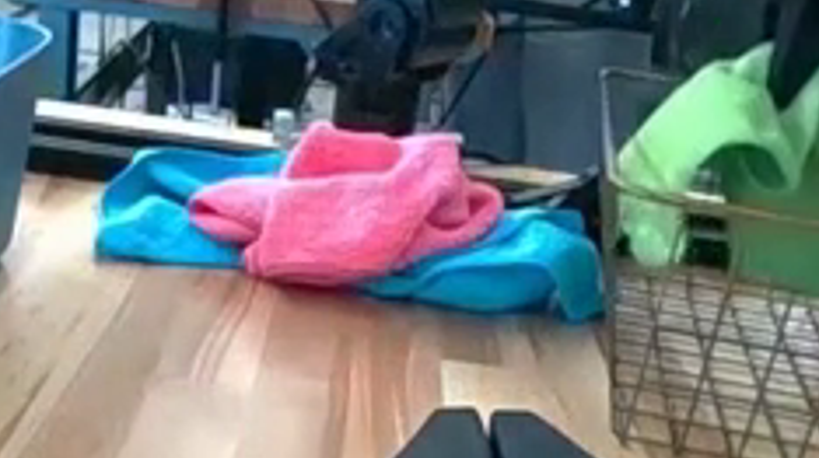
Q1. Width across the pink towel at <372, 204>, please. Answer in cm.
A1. 13.8

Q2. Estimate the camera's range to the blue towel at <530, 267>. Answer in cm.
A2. 62.2

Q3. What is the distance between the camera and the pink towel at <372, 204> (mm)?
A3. 622

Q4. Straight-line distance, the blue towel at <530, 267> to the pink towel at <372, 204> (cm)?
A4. 9.3

